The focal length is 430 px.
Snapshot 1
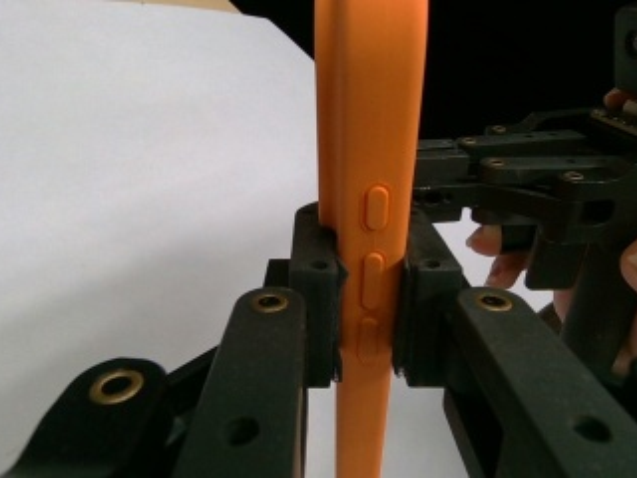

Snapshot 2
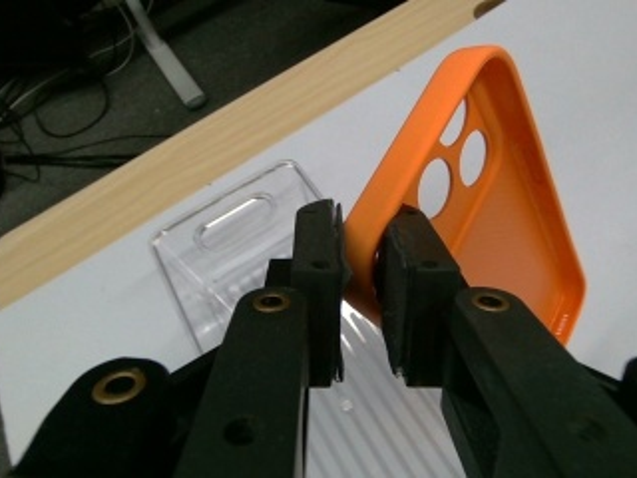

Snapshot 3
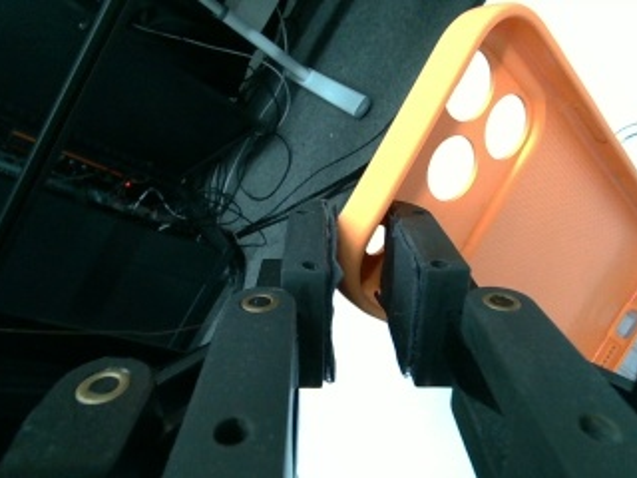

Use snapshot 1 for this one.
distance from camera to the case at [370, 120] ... 3 in
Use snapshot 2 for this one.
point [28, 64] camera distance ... 59 in
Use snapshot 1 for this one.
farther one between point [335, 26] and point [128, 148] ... point [128, 148]
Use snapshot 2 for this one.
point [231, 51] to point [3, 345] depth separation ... 46 in
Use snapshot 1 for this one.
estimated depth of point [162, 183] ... 12 in
